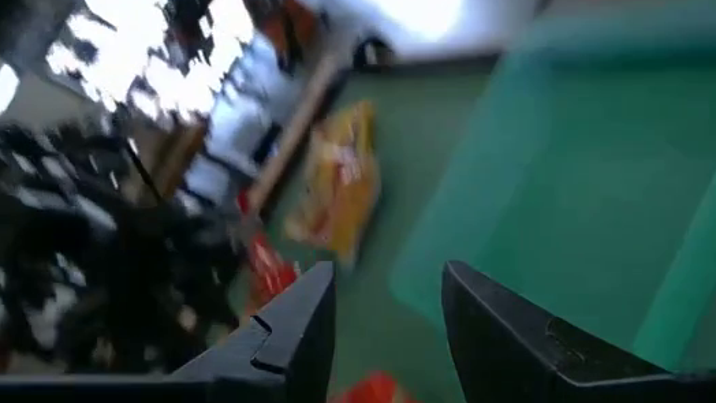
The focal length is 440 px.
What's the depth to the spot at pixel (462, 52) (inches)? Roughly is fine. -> I'd estimate 22 in.
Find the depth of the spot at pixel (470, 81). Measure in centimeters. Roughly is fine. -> Its depth is about 51 cm.
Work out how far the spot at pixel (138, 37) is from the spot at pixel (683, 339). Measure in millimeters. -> My estimate is 3139 mm.
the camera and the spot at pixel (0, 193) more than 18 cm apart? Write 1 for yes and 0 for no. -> 1
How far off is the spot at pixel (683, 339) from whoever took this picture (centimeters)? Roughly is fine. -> Somewhere near 25 cm.
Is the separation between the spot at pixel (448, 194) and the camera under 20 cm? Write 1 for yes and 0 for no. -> 0
